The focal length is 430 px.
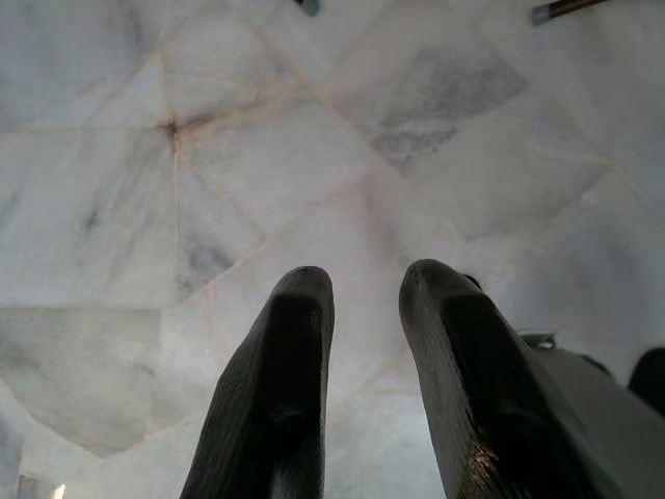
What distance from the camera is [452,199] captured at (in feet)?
2.227

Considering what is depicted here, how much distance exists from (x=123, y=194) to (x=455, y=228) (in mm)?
577

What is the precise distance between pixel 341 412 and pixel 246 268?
0.280 metres

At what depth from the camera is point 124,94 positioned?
2.545 feet

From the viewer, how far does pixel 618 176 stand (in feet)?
2.141

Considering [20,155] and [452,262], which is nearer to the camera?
[452,262]

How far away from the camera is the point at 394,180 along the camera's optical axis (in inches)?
27.21

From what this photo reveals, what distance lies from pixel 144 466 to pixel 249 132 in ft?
1.976

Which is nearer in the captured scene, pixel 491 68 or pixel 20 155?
pixel 491 68

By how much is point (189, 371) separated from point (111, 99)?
0.520 metres

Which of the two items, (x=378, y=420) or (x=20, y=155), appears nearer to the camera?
(x=378, y=420)

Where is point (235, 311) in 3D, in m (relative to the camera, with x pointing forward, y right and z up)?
(0.711, -0.171, -0.098)

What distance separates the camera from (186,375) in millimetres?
721

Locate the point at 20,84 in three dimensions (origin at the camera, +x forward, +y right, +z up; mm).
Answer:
(837, -632, 336)

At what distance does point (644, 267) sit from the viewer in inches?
25.24

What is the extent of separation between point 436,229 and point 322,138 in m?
0.241

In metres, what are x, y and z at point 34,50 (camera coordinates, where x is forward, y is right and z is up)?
(0.841, -0.606, 0.407)

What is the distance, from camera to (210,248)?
2.362 ft

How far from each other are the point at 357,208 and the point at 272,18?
369 millimetres

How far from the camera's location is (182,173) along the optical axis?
733mm

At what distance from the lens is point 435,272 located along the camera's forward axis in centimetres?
8.9
